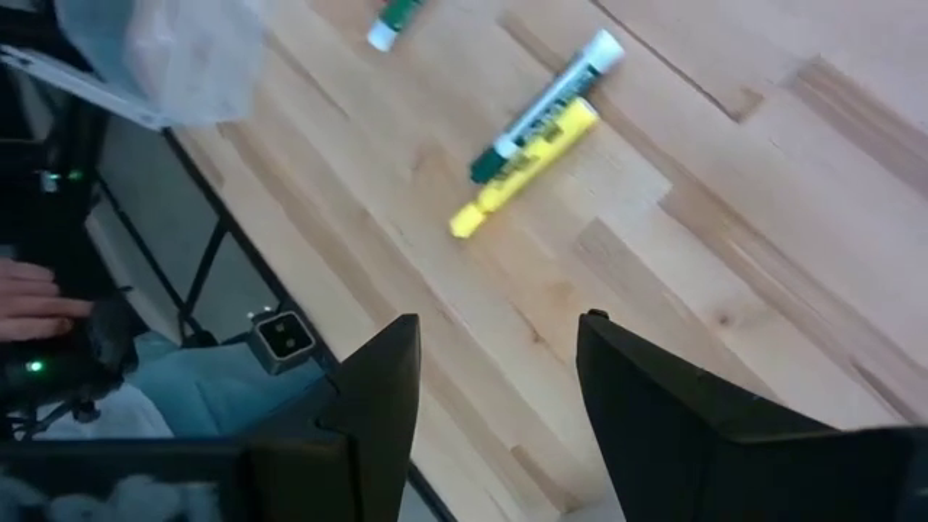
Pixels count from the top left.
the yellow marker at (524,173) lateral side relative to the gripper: right
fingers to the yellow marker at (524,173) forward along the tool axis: 20.6 cm
